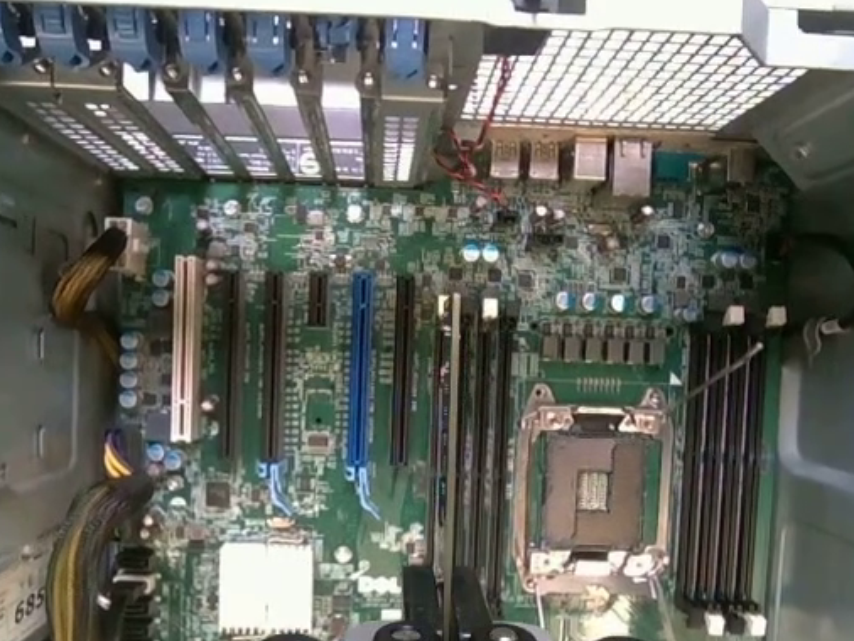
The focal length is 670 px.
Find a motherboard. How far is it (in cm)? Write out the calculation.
Position in the image: (377, 382)
Edge pixels: (118, 415), (775, 415)
Size in pixels = 775 − 118 = 657 px
Actual size ≈ 32.2 cm
Depth = focal length × actual size ÷ size in pixels = 670 × 32.2 ÷ 657 = 32.8 cm
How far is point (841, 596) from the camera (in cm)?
28.1
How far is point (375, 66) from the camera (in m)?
0.205
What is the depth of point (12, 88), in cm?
20.9
